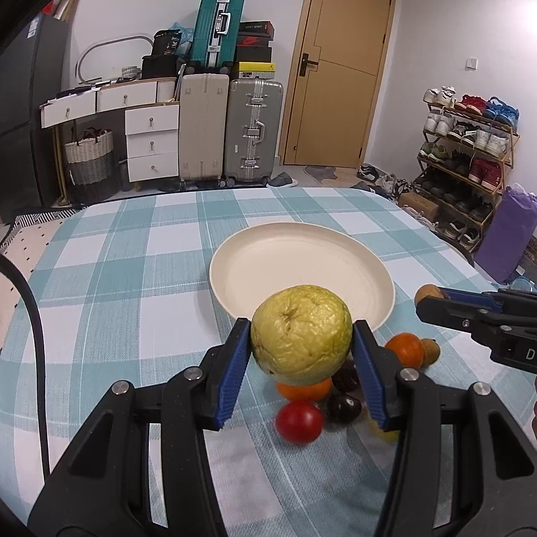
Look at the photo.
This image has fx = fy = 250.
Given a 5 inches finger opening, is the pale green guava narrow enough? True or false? True.
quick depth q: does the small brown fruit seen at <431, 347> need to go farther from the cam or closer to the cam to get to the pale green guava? Closer.
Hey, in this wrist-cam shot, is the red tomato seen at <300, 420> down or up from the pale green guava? Down.
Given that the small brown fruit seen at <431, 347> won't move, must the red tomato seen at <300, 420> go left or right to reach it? Right.
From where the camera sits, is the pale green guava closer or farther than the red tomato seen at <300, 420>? Closer.
